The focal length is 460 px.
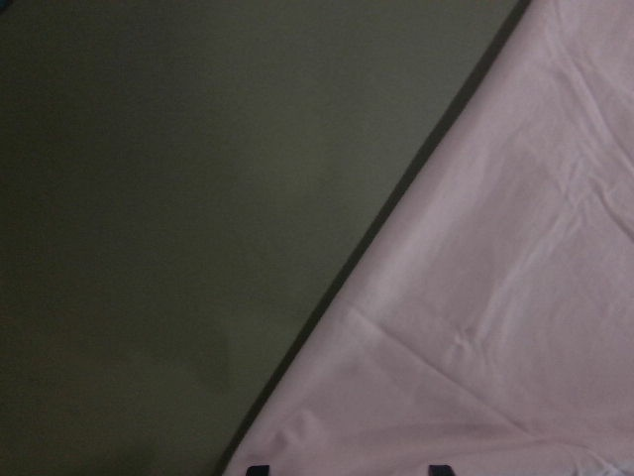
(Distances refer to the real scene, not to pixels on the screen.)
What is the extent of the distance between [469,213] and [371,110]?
5.8 cm

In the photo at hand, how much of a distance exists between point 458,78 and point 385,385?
0.422ft

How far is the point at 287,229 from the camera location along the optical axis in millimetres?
179

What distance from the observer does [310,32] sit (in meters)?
0.183

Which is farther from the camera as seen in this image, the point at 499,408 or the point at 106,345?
the point at 499,408

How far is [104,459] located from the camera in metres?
0.168

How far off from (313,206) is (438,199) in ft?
0.167

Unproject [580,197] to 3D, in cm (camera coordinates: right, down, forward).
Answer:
(11.3, -1.8, 19.8)

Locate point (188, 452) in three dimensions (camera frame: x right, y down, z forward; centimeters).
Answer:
(-4.8, 7.9, 17.1)

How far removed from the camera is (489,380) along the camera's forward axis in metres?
0.191

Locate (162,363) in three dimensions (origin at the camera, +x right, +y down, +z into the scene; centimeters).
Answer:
(-5.7, 4.6, 17.1)

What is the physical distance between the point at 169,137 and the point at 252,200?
0.128 feet

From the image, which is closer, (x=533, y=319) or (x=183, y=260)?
(x=183, y=260)

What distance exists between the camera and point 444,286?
189 millimetres

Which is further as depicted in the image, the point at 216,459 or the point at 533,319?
the point at 533,319

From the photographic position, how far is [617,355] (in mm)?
199

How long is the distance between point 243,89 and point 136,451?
0.142 m

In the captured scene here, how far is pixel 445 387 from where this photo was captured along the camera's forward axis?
188 mm

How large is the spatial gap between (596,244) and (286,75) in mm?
149

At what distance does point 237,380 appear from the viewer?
174 mm

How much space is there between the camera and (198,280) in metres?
0.174
